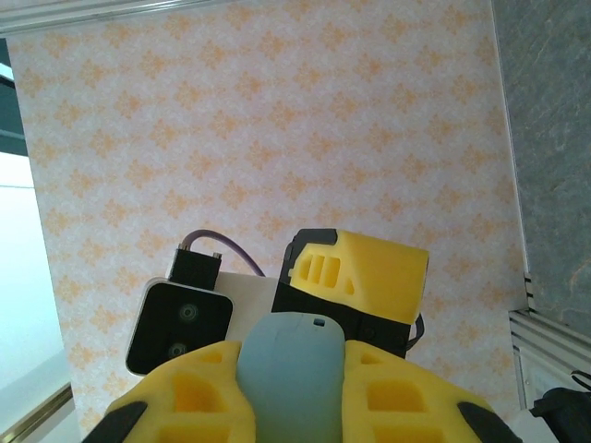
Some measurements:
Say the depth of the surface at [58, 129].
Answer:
about 28.7 inches
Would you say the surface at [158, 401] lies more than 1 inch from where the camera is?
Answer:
yes
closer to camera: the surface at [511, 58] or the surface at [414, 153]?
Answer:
the surface at [511, 58]
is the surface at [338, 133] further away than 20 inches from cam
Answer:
yes
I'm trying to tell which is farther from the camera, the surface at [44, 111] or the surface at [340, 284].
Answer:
the surface at [44, 111]
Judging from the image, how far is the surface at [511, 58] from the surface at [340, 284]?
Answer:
about 26.4 inches
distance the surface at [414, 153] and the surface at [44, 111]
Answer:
about 29.8 inches
